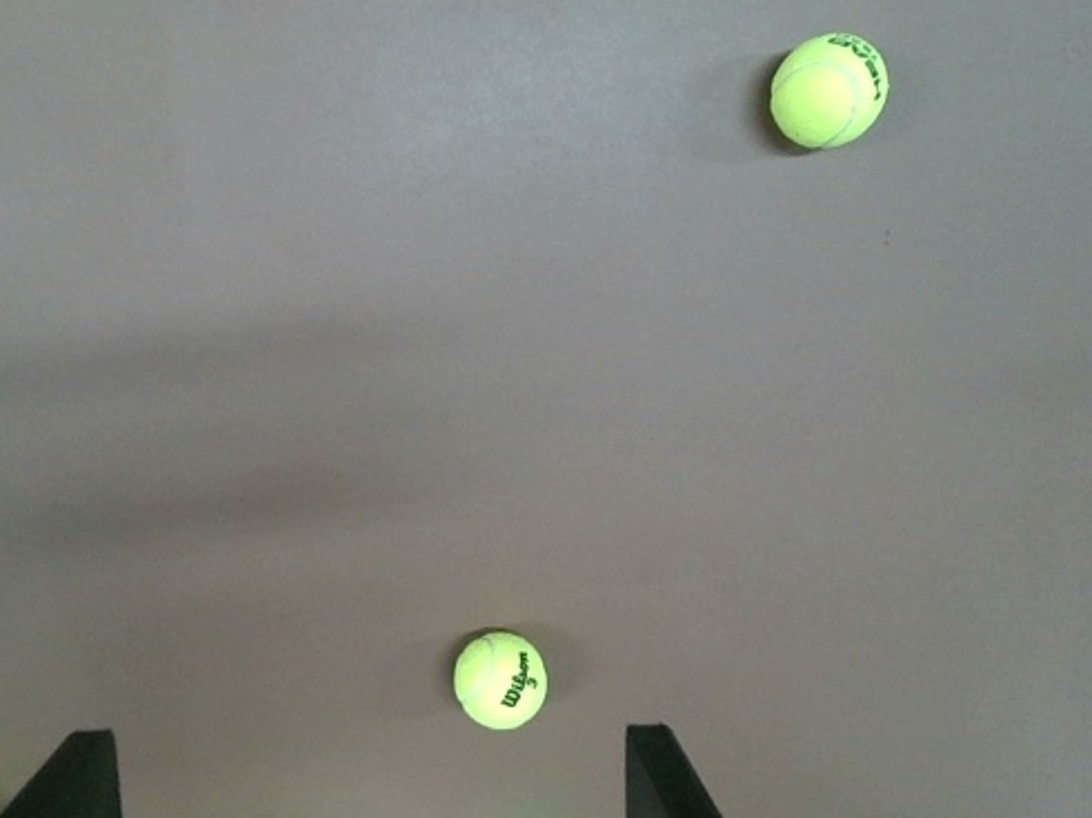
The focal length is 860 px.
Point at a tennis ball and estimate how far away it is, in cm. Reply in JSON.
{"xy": [832, 83], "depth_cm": 50.2}
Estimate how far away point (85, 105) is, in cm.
54.9
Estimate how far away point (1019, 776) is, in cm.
70.1
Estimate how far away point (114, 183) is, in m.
0.56
